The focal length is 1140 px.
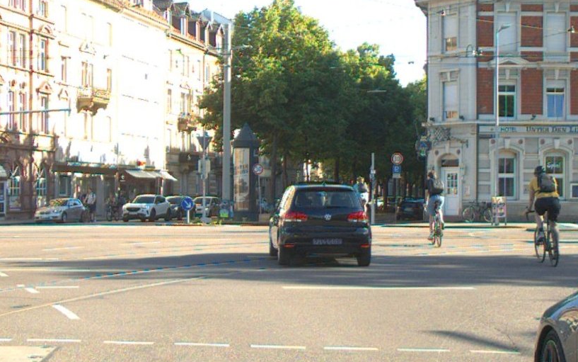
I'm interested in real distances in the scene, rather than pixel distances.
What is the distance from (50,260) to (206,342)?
12.1 meters

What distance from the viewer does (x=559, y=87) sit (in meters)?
58.9

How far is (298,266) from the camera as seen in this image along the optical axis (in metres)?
20.7

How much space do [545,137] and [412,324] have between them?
47.6 m

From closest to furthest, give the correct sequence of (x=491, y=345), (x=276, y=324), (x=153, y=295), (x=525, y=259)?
(x=491, y=345), (x=276, y=324), (x=153, y=295), (x=525, y=259)

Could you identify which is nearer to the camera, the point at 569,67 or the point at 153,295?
the point at 153,295

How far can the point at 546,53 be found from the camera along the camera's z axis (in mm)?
58573

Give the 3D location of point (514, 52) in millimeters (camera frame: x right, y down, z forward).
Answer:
(11432, -6172, 58522)

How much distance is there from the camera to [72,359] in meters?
9.47

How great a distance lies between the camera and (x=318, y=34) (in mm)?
70134

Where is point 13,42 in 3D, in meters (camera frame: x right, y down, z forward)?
(-17.20, -8.22, 70.65)

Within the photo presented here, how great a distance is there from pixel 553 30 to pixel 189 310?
48.4 metres

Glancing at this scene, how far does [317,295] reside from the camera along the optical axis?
15.7m

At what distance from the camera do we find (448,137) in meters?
59.5

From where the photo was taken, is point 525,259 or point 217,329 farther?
point 525,259

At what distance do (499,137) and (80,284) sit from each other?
44145 millimetres

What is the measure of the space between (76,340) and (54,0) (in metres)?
67.9

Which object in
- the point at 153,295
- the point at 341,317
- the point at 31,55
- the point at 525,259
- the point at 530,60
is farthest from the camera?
the point at 31,55

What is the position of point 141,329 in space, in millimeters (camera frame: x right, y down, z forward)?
(-1516, 1440, 11631)

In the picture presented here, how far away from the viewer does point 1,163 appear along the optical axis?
225 feet

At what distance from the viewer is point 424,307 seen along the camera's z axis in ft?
47.3

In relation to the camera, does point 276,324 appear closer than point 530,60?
Yes

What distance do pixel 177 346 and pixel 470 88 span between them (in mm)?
49406
